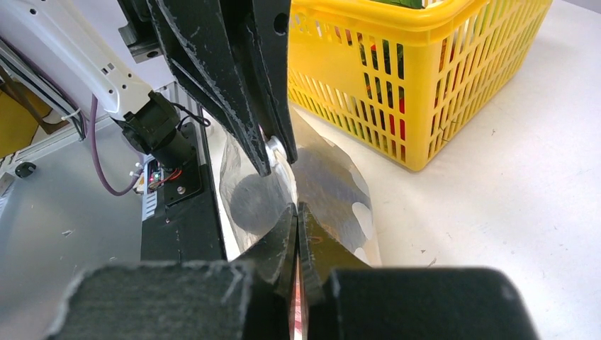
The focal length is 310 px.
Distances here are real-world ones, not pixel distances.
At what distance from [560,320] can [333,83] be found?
1.108 ft

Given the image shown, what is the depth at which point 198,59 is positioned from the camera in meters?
0.120

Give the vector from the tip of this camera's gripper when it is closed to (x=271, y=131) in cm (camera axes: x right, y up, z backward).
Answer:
(-1.4, 4.0, -1.4)

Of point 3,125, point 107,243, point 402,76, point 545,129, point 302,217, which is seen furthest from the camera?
point 3,125

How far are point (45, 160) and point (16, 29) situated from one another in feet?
0.991

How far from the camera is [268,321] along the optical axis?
0.160ft

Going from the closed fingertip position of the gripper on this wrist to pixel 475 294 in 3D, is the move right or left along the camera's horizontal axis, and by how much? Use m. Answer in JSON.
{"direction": "right", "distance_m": 0.019}

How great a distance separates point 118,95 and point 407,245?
44.8 centimetres

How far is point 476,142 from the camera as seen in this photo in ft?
1.372

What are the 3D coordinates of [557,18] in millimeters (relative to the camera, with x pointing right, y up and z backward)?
(451, 272, -533)

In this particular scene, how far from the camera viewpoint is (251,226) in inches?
8.22

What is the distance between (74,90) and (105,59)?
1.278ft

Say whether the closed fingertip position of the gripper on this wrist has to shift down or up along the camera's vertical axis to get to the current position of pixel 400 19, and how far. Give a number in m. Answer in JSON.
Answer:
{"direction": "up", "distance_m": 0.129}

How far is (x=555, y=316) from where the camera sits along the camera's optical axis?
28.3cm

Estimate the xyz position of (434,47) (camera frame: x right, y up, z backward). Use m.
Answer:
(0.104, 0.099, -0.238)

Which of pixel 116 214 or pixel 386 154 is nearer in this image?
pixel 386 154

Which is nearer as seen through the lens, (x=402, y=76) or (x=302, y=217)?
(x=302, y=217)

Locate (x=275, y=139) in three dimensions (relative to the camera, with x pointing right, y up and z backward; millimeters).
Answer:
(-14, 18, -164)

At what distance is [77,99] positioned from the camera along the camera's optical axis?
0.722m

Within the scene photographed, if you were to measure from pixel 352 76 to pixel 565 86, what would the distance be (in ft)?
1.102

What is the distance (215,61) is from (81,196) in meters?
0.646

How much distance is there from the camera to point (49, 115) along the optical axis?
2.804 meters

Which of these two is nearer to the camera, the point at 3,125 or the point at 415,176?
the point at 415,176

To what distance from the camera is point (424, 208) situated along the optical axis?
15.06 inches

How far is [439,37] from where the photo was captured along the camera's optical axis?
223 millimetres

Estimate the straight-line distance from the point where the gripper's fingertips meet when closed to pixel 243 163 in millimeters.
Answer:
60

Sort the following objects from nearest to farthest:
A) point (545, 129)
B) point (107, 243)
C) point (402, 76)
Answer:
point (402, 76), point (545, 129), point (107, 243)
